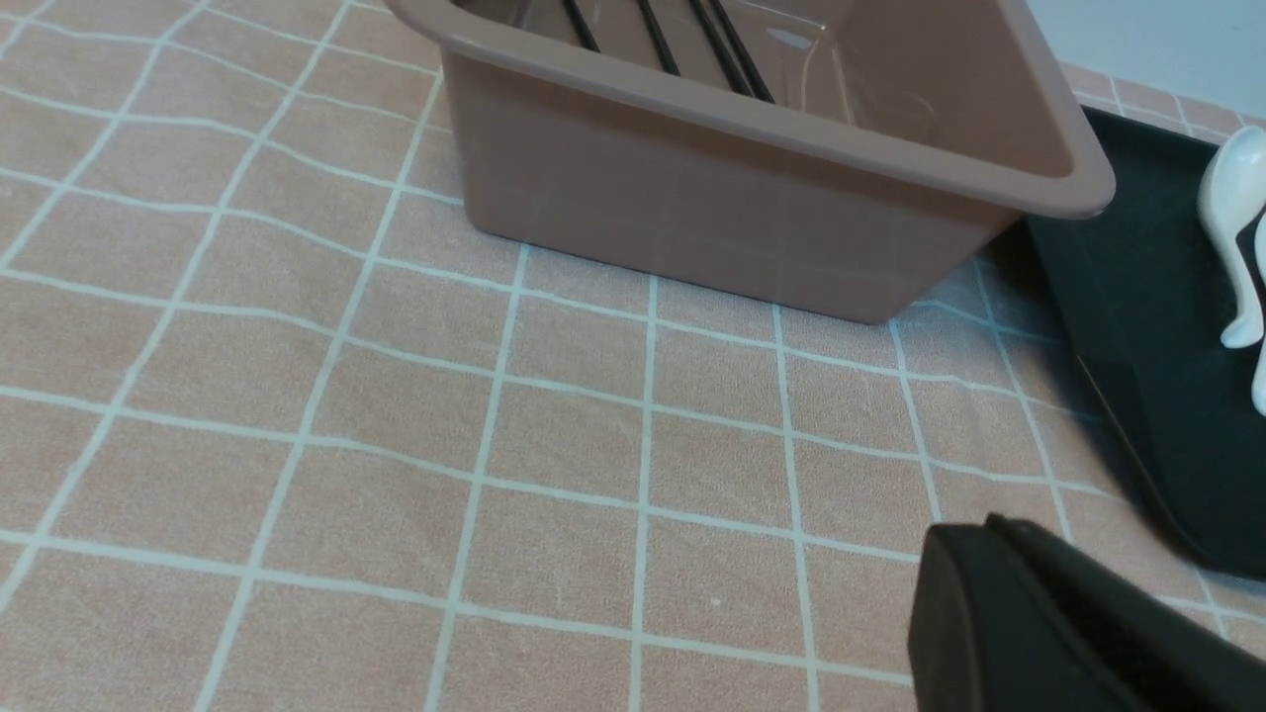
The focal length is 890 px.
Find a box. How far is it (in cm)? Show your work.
Pixel: (712, 188)
Opposite edges: (460, 162), (1108, 162)
Apparent size = 1108 - 460 = 648 px
True size ≈ 20.5 cm
Distance from the camera = focal length × true size / apparent size = 890 × 20.5 / 648 = 28.2 cm
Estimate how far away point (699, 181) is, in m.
0.272
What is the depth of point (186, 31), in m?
0.342
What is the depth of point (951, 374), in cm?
32.8
